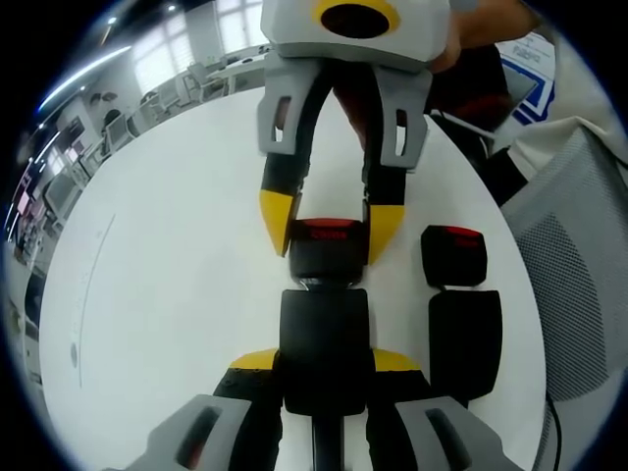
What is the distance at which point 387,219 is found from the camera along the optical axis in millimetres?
121

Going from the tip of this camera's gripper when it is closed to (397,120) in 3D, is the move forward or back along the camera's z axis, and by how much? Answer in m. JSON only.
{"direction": "back", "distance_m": 0.020}

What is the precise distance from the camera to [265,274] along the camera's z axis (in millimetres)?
157

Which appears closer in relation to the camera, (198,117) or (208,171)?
(208,171)

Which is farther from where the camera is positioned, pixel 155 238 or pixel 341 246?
pixel 155 238

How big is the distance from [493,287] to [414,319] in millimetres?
90

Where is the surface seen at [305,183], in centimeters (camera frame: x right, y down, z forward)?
(-1.8, -6.8, 20.5)

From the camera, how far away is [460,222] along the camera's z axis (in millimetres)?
178

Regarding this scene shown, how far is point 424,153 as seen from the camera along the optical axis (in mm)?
236

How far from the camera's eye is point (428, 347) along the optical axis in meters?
0.124

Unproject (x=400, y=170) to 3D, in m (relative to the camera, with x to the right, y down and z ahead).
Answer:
(0.044, -0.046, 0.108)

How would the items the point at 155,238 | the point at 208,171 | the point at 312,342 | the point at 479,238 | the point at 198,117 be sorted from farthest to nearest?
1. the point at 198,117
2. the point at 208,171
3. the point at 155,238
4. the point at 479,238
5. the point at 312,342

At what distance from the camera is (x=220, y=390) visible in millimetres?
62

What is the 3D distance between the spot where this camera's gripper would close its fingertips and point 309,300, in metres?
0.031

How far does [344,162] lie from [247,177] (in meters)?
0.112

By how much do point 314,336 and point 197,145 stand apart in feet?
1.153

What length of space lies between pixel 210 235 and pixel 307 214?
95 millimetres

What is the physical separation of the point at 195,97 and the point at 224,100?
250.0 centimetres

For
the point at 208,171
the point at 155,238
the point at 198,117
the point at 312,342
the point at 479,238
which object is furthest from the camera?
the point at 198,117

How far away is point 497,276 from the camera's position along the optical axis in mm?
147

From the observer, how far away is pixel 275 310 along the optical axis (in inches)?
5.62

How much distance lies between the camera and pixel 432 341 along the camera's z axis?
0.383 feet

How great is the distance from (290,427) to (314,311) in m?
0.085

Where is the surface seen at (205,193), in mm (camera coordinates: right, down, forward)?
(-136, -65, 208)

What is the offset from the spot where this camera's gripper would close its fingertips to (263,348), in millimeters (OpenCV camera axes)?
(-45, 10, 14)

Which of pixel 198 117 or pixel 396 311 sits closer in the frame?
pixel 396 311

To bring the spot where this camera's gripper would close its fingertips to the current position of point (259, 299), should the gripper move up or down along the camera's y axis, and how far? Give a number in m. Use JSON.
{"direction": "up", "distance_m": 0.022}
